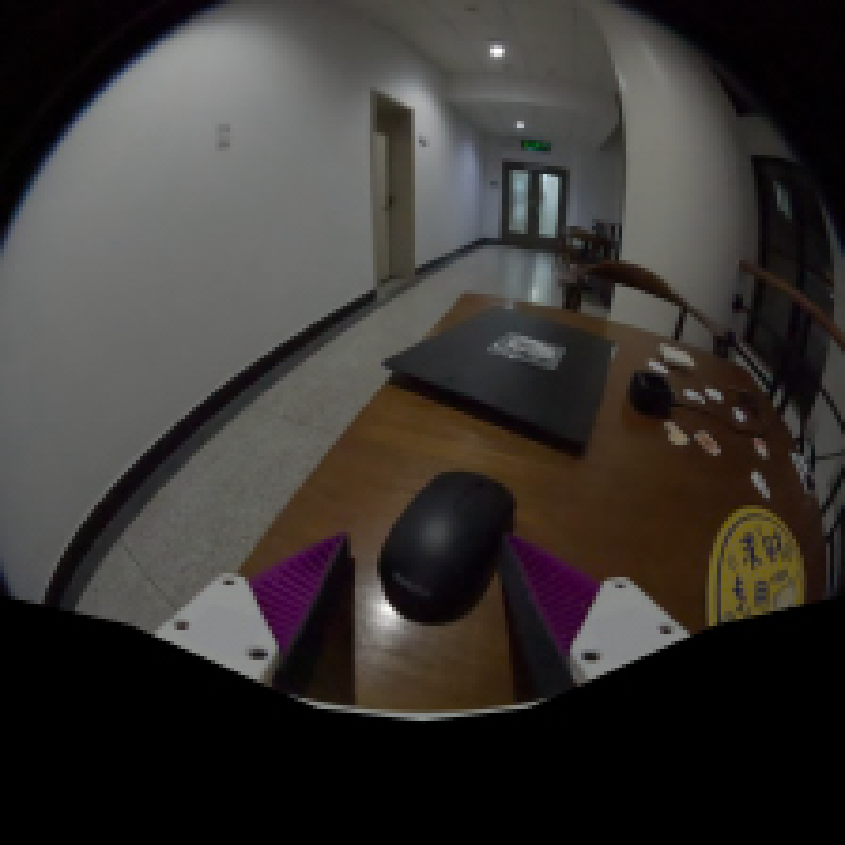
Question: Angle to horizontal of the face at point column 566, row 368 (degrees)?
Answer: 3 degrees

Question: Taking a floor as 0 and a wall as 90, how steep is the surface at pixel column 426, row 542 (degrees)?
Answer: 24 degrees

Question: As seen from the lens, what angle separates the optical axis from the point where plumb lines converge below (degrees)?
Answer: 52 degrees

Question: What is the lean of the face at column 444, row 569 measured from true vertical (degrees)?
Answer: 53 degrees

